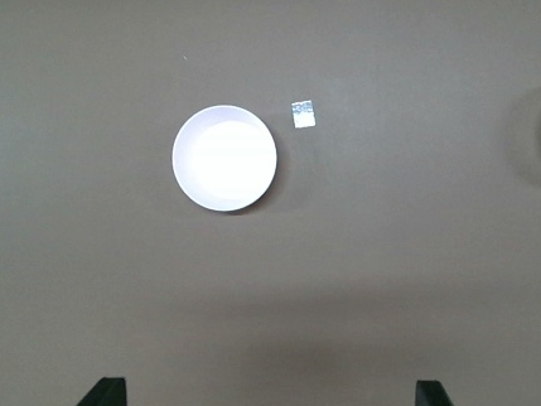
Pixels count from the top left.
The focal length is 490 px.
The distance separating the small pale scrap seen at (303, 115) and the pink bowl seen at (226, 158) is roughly 0.106 metres.
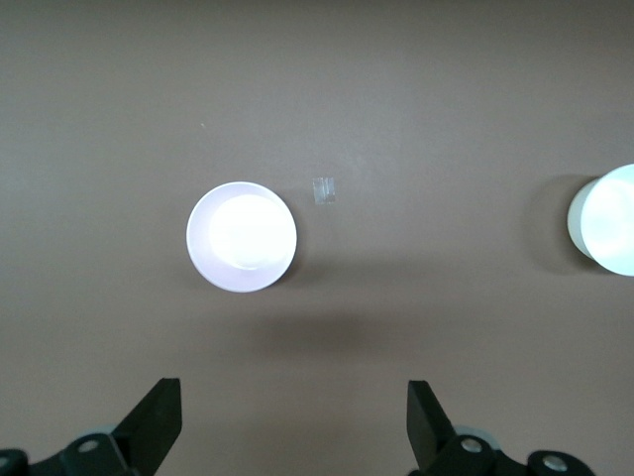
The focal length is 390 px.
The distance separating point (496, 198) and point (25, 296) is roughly 0.575 metres.
